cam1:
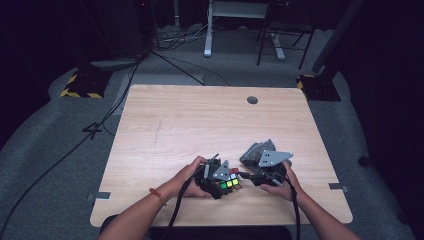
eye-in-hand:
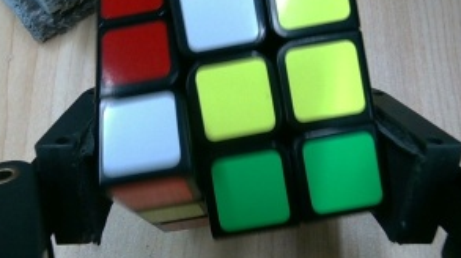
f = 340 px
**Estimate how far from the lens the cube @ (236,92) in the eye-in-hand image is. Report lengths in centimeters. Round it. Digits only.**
6

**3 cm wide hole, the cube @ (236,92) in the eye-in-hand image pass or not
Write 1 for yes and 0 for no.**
1

